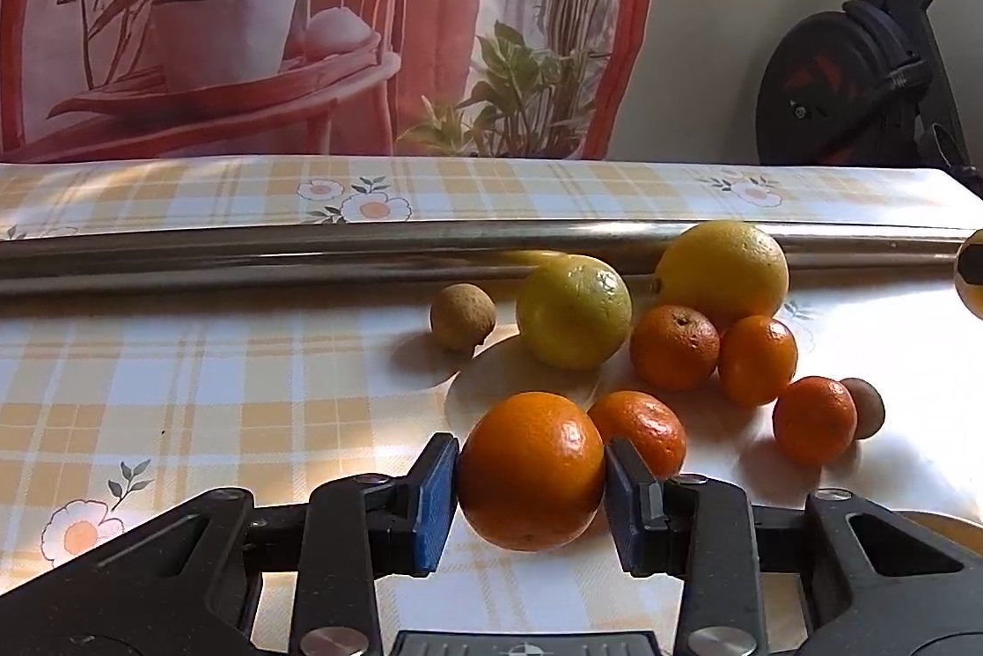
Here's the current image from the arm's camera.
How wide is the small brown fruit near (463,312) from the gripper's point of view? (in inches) 1.0
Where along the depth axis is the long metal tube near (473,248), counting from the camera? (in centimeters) 29.7
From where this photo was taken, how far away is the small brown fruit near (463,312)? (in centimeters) 26.3
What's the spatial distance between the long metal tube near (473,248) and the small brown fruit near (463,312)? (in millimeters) 44
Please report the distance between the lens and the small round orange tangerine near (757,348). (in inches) 10.3
